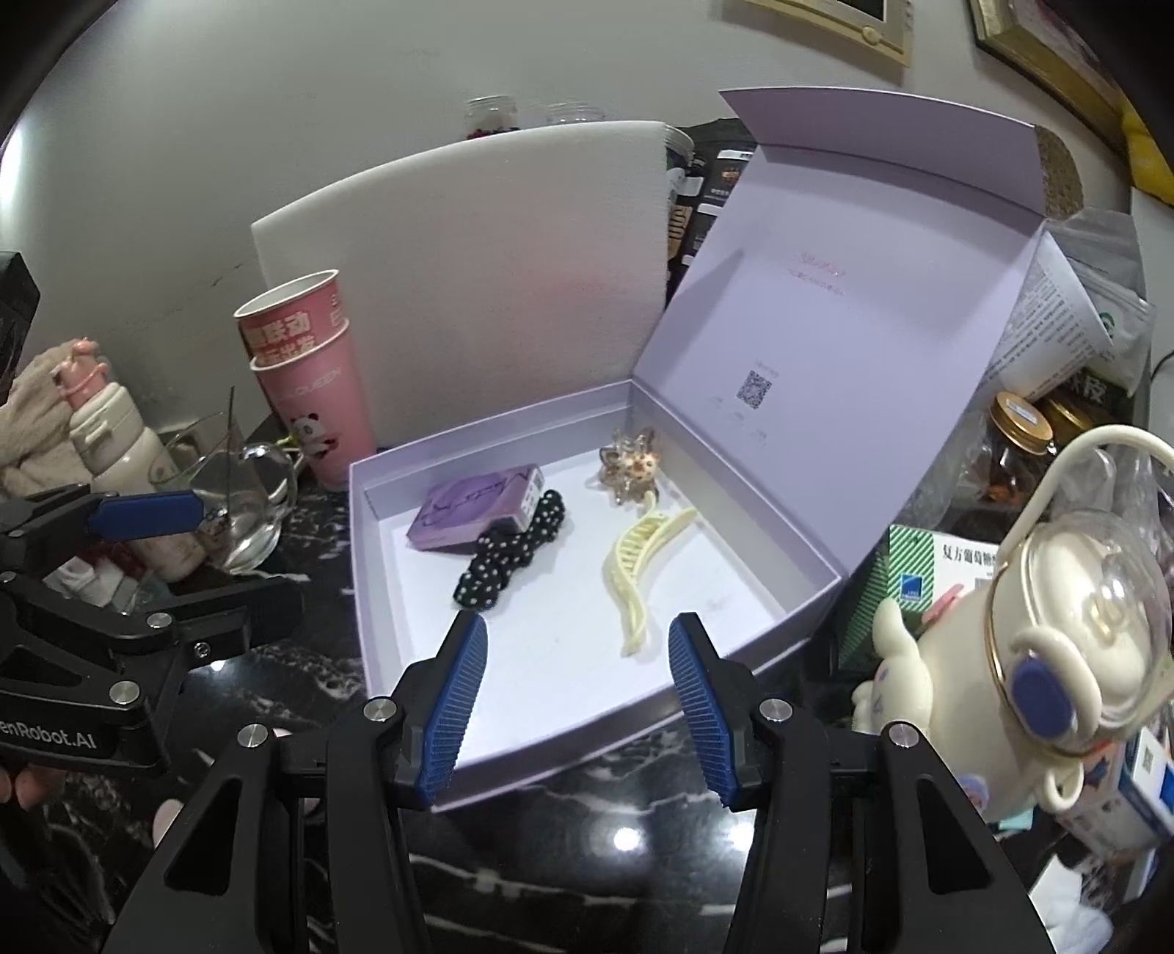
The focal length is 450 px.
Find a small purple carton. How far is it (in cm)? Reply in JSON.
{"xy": [470, 507], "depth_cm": 28.2}
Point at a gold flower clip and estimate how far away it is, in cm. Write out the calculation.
Location: (632, 463)
Opposite edges: (624, 434), (633, 501)
Span in pixels = √((633 − 624)² + (501 − 434)²) = 68 px
True span ≈ 5.0 cm
Distance = focal length × true span ÷ span in pixels = 450 × 5.0 ÷ 68 = 33.1 cm
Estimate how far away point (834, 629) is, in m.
0.22
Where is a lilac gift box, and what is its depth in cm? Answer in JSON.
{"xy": [485, 426], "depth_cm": 31.7}
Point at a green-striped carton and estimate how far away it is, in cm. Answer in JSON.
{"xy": [925, 580], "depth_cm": 15.9}
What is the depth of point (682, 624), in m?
0.11
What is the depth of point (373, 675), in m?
0.18
